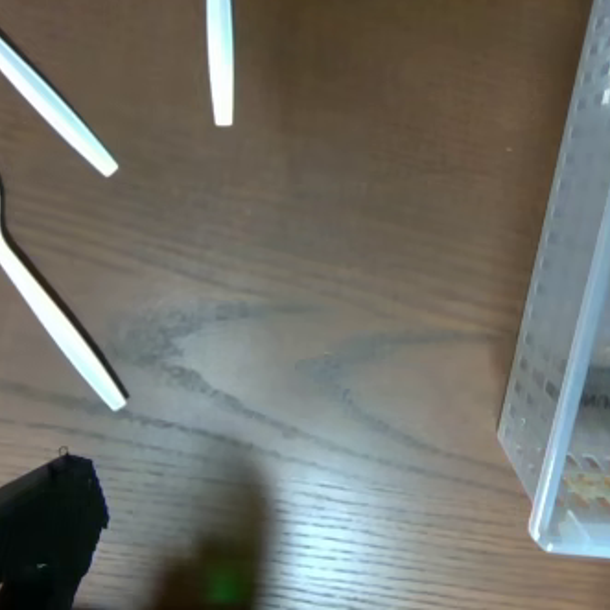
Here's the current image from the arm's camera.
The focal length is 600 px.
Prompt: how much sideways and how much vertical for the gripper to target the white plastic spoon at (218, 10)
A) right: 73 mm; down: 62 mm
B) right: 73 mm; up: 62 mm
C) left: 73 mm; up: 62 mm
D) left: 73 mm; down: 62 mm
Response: C

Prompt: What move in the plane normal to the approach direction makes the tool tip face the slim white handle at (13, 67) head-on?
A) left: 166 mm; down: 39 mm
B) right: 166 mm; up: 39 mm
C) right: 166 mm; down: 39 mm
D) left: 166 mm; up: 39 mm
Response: D

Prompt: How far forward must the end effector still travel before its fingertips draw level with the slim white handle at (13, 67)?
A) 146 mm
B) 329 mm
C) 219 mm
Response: C

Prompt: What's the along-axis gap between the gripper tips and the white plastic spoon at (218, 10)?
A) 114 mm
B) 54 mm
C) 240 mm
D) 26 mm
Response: C

